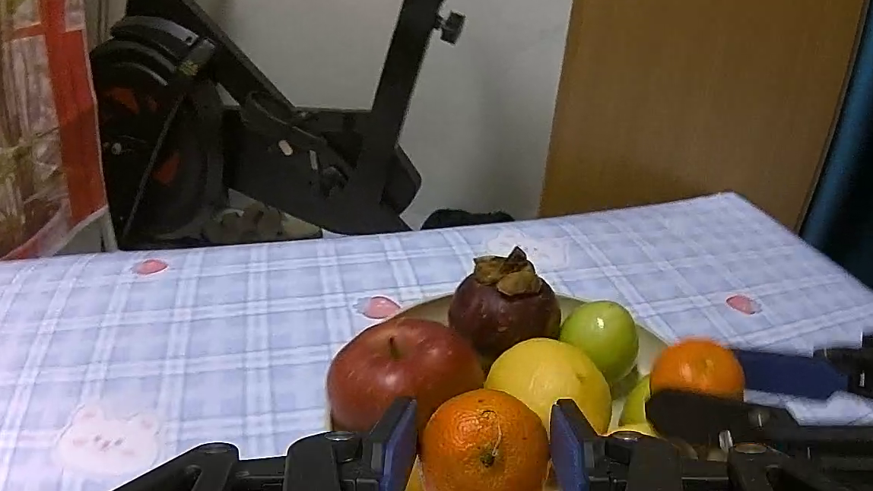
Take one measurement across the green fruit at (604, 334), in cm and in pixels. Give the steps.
Real span ≈ 4.2 cm
Endpoints: (576, 310), (635, 361)
Span in the image = sqrt((635 - 576)^2 + (361 - 310)^2) = 78 px
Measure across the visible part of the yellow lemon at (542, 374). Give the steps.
Real span ≈ 5.5 cm
Endpoints: (507, 350), (609, 420)
Span in the image = sqrt((609 - 507)^2 + (420 - 350)^2) = 124 px
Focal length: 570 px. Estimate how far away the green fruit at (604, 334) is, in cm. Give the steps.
Distance = focal length * real span / span in the image = 570 * 4.2 / 78 = 30.7 cm
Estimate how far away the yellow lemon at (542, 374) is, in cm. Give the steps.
Distance = focal length * real span / span in the image = 570 * 5.5 / 124 = 25.3 cm
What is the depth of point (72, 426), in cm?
24.1
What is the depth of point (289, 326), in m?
0.336
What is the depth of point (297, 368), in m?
0.307
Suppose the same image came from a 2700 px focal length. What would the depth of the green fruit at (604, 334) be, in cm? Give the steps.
Distance = focal length * real span / span in the image = 2700 * 4.2 / 78 = 145.4 cm
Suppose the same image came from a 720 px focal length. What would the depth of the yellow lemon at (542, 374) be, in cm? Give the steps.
Distance = focal length * real span / span in the image = 720 * 5.5 / 124 = 31.9 cm
